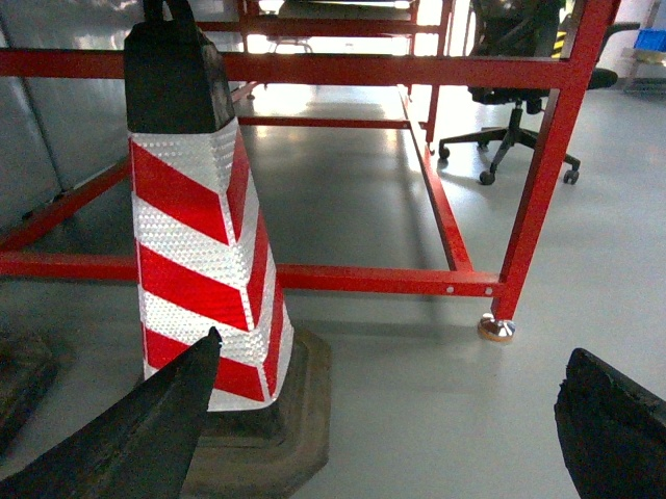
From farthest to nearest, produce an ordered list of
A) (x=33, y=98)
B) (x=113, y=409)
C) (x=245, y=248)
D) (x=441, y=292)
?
(x=33, y=98) → (x=441, y=292) → (x=245, y=248) → (x=113, y=409)

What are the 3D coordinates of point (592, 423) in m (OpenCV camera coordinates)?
(0.051, 0.034, 0.084)

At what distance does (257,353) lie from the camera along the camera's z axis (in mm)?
585

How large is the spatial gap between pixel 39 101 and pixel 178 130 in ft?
3.475

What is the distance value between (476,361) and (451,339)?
7.2cm

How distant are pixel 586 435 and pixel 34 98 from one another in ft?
4.949

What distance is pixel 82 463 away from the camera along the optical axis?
62mm

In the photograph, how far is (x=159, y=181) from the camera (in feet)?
1.561

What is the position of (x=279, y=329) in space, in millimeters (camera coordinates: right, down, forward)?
(-99, 115, 670)

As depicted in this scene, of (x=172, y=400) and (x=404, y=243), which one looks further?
(x=404, y=243)

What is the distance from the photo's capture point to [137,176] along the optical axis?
47.5 centimetres

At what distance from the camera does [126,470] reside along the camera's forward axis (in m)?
0.067

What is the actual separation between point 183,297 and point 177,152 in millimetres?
189

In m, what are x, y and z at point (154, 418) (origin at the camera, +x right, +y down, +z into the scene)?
(-0.033, 0.028, 0.073)

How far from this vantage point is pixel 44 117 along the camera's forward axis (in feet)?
3.980

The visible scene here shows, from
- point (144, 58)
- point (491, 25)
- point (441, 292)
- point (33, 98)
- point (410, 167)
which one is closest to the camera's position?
point (144, 58)

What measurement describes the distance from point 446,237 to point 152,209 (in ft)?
2.274

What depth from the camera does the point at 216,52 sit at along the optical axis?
0.476 m

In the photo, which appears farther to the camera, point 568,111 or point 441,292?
point 441,292

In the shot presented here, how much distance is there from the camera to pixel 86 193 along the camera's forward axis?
1.206 metres

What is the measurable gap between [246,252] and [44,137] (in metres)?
1.071

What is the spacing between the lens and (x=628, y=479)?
74 millimetres

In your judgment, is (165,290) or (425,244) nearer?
(165,290)
